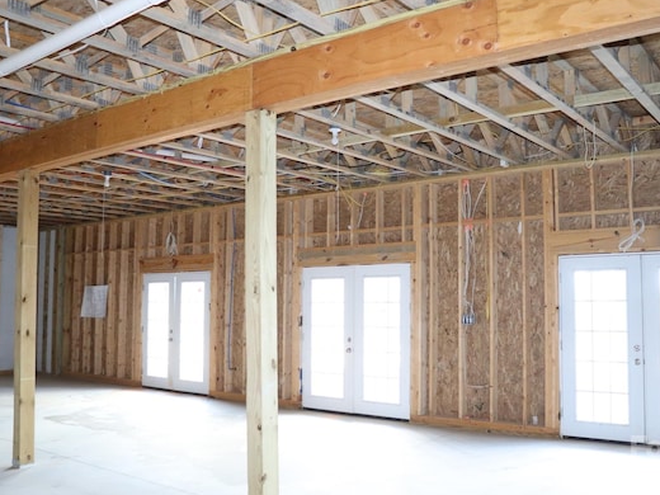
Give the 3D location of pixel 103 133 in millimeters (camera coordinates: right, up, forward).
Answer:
(-1964, 987, 5834)

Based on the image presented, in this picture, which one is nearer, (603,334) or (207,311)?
(603,334)

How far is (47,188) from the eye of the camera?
995 cm

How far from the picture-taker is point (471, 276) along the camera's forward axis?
332 inches

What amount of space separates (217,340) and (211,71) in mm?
7010

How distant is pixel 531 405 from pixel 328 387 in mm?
3026

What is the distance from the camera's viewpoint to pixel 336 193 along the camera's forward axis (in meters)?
9.88

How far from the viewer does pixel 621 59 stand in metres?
4.95

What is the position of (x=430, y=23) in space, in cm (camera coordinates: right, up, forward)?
(56, 123, 362)

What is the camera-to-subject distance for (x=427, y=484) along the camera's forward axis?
19.2 ft

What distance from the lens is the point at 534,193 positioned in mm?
8035

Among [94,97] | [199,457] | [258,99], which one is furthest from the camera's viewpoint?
[199,457]

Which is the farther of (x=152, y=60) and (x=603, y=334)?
(x=603, y=334)

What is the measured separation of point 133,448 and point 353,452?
242cm

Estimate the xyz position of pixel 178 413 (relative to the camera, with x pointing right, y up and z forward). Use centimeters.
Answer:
(-216, -236, 960)

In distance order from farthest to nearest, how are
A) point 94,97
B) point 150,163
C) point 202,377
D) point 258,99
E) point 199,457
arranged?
point 202,377
point 150,163
point 199,457
point 94,97
point 258,99

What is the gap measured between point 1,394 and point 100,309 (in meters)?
2.64

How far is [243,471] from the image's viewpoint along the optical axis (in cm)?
642

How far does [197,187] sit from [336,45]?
6.08 m

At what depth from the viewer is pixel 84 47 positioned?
4681mm

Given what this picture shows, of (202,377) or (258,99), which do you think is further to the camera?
(202,377)

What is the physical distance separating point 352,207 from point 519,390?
3506mm

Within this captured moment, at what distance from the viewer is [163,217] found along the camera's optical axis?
1250 cm
